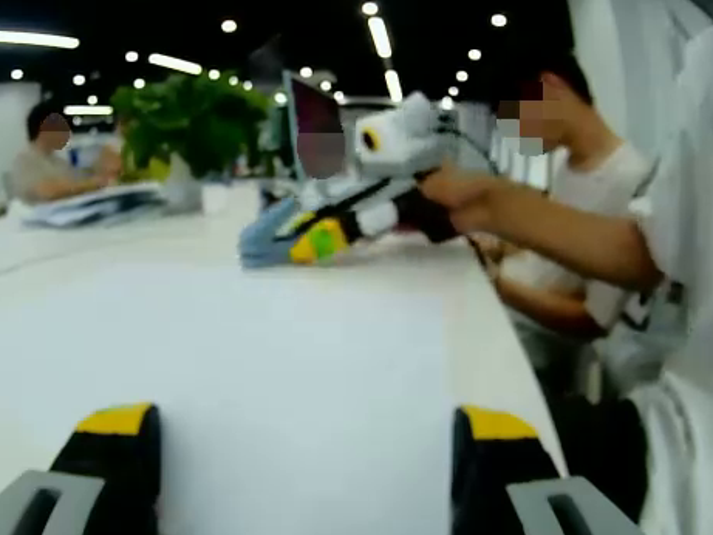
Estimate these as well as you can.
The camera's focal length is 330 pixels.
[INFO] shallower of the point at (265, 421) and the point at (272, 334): point at (265, 421)
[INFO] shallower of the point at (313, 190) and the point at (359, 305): point at (359, 305)
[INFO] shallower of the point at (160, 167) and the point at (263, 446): point at (263, 446)
